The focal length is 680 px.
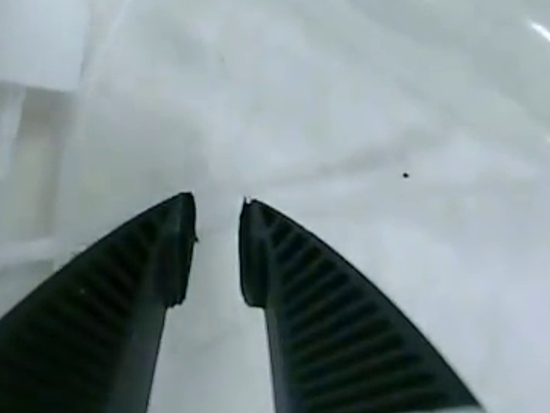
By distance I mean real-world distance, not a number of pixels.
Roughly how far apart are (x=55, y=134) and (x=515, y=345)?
115 mm

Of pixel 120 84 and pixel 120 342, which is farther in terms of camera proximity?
pixel 120 84

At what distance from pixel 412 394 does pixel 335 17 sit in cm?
8.6

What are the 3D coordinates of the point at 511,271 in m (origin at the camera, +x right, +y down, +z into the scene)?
(0.054, 0.015, 0.162)

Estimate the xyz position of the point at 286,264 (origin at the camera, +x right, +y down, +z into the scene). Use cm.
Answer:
(0.2, 1.0, 12.0)

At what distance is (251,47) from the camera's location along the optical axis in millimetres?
144

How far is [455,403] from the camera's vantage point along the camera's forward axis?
88 mm

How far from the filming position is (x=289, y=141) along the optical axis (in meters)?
0.150

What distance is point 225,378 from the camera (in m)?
0.161

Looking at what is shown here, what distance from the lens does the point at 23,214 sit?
14.7 cm

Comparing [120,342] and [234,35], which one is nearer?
[120,342]

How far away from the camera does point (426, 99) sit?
0.499 feet

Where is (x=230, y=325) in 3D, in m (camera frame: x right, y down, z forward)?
(-0.010, 0.027, 0.159)

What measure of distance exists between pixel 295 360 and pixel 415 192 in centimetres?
7.0

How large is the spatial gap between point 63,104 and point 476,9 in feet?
0.301

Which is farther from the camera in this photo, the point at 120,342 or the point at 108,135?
the point at 108,135

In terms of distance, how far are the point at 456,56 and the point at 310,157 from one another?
0.127 feet

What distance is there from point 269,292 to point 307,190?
0.043 metres

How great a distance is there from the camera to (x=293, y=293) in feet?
0.367

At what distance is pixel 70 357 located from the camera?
94 millimetres

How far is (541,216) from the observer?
0.160 meters
